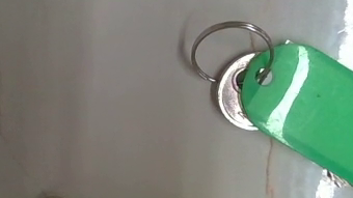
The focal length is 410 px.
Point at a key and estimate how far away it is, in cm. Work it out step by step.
Location: (338, 119)
Endpoints: (289, 146), (338, 63)
Size in the image = √((338 - 289)² + (146 - 63)²) = 96 px
Real size ≈ 2.2 cm
Distance = focal length × real size / size in the image = 410 × 2.2 / 96 = 9.4 cm
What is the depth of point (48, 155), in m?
0.104
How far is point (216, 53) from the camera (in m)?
0.095
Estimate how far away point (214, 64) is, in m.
0.096
